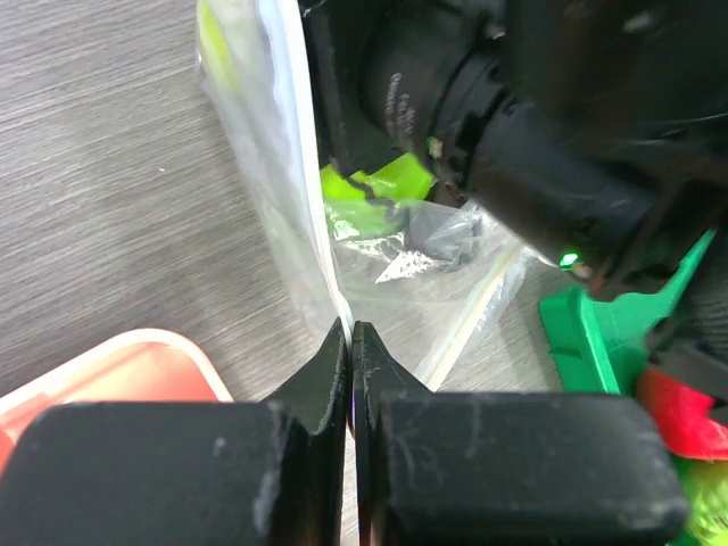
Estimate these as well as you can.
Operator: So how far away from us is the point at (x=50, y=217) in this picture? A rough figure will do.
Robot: It's about 0.25 meters away.
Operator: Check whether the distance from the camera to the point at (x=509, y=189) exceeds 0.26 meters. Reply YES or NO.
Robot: NO
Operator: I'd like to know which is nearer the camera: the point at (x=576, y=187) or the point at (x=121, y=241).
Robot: The point at (x=576, y=187) is closer.
